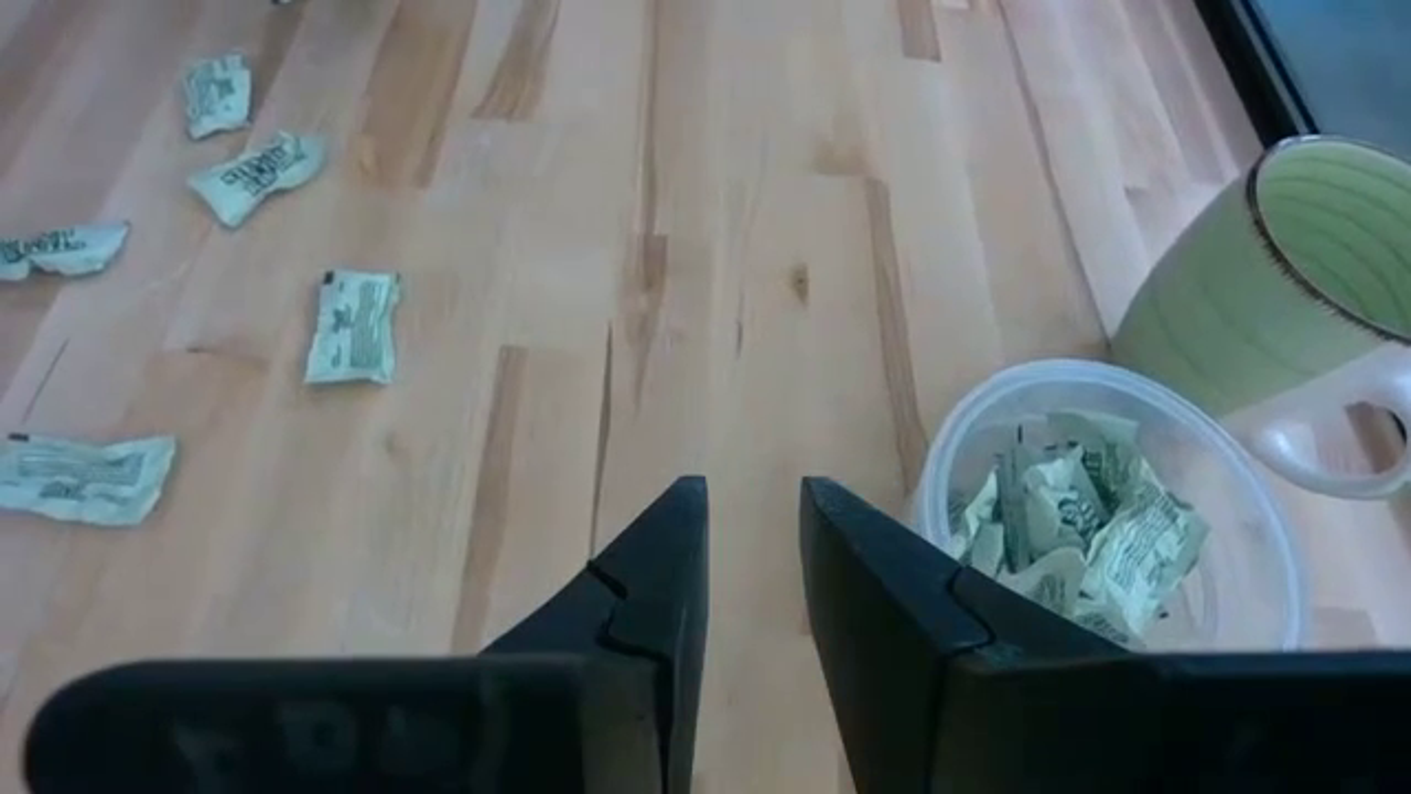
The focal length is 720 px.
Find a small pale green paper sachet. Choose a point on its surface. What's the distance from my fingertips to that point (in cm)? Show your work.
Where the fingertips would meet: pixel (771, 516), depth ~ 10.9 cm
Small pale green paper sachet: pixel (349, 353), depth ~ 28.4 cm
Ahead = object depth - fingertip depth = 28.4 - 10.9 = 17.5 cm
Right of the fingertips ~ -15.0 cm
Down from the fingertips ~ -3.4 cm
Total distance = sqrt(ahead**2 + right**2 + down**2) = sqrt(17.5**2 + (-15.0)**2 + (-3.4)**2) = 23.3 cm
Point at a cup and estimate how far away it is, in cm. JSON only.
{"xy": [1266, 323], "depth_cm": 23.3}
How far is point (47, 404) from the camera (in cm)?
26.4
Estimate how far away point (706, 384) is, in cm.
29.8
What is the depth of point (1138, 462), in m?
0.208
